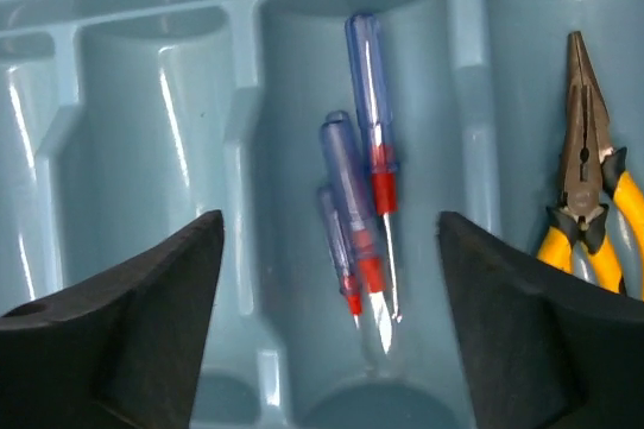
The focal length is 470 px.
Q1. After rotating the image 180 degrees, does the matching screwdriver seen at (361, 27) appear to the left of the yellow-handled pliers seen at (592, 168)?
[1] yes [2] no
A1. 2

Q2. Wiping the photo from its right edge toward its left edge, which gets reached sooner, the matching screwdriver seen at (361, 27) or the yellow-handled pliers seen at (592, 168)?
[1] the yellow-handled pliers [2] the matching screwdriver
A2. 1

